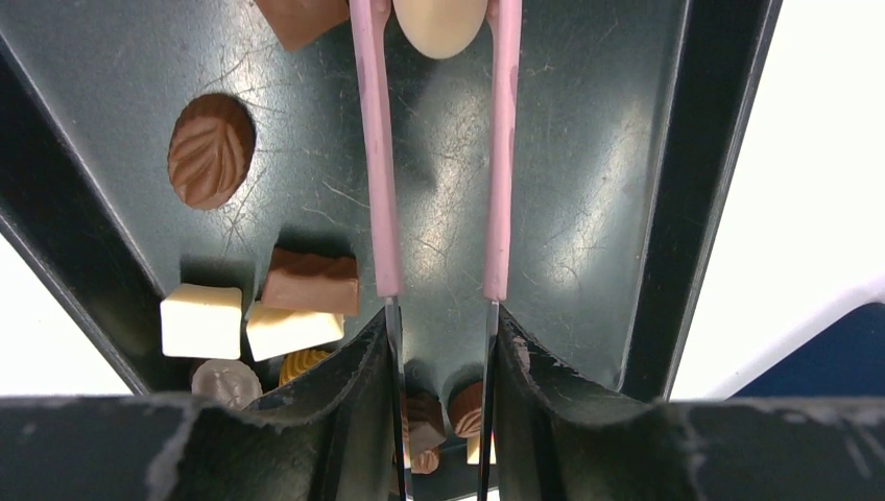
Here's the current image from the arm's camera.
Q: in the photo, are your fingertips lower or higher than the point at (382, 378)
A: higher
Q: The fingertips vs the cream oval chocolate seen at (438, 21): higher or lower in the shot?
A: lower
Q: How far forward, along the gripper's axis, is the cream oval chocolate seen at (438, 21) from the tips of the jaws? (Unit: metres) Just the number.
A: 0.05
